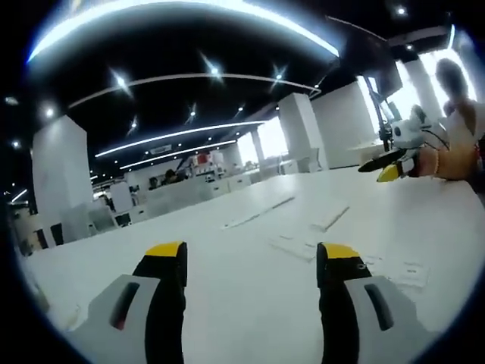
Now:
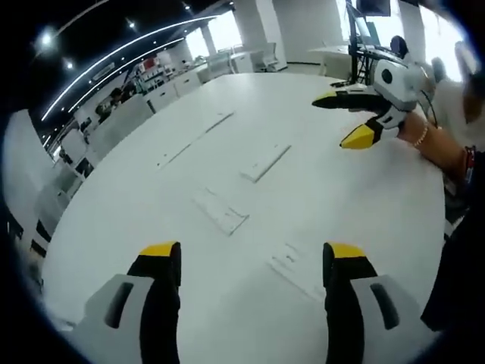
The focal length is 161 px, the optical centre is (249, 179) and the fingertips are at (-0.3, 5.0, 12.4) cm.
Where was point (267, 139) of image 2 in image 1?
[329, 207]
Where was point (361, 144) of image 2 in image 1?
[391, 176]
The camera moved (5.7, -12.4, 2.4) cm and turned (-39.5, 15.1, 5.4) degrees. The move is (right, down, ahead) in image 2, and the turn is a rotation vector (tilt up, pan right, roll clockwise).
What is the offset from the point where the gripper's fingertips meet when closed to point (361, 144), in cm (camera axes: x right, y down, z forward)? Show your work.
Same point in image 1: (391, 176)
Lens distortion: significant, but it mostly cancels in the depth
Corrected for the turn = (391, 176) rotated by (39.5, -15.1, -5.4) degrees = (351, 41)
Parallax in y = 41 - 144 = -103 px
Pixels from centre = 41 - 179 = -138 px
Depth = (focal length * move down - pixels from centre * move ahead) / parallax = (161 * (-12.4) - (-138) * 2.4) / (-103) = (-1996.4 - (-331.2)) / (-103) = -1665.2 / (-103) = 16.2 cm
Right of the camera ≈ 14.1 cm
Down from the camera ≈ -4.4 cm
From the fingertips = (right, down, depth) - fingertips = (14.1, -4.4, 16.2) - (-0.3, 5.0, 12.4) = (14.4, -9.4, 3.8) cm
Would the fingertips close on that exact spot? no
